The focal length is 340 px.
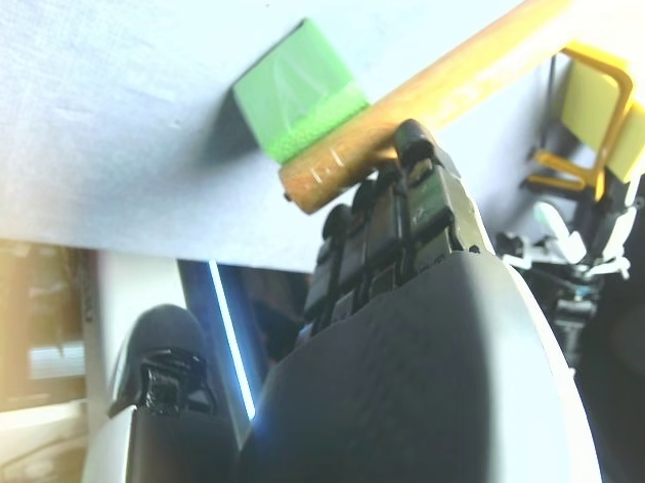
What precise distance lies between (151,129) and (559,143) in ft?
1.670

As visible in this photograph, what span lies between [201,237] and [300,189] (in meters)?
0.192

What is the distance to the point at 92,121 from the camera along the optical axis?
0.209m

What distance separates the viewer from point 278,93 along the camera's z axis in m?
0.196

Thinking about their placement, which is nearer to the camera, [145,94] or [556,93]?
[145,94]

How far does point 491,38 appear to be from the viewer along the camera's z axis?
162mm

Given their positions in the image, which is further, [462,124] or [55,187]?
[462,124]

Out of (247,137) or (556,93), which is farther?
(556,93)

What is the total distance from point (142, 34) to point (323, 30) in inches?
4.04

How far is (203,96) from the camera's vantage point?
0.223m

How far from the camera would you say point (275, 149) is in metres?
0.192

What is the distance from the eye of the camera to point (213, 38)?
19.8 centimetres

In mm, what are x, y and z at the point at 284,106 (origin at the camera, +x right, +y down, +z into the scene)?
(-21, -74, 191)

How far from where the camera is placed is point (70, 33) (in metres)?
0.171

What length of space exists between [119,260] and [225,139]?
54.8 cm

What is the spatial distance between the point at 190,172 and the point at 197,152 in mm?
19

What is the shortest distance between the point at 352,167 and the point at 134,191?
0.178 metres

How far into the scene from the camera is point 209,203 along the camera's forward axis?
0.304 meters

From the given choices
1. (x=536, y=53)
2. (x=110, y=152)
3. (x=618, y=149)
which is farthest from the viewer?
(x=618, y=149)

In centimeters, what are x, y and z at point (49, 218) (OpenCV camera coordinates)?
(-19.5, -1.6, 25.2)

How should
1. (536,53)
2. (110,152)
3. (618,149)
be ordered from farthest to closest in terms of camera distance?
(618,149)
(110,152)
(536,53)

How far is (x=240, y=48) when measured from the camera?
20.7cm

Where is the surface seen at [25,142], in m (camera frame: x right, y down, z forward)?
(-0.171, -0.057, 0.203)
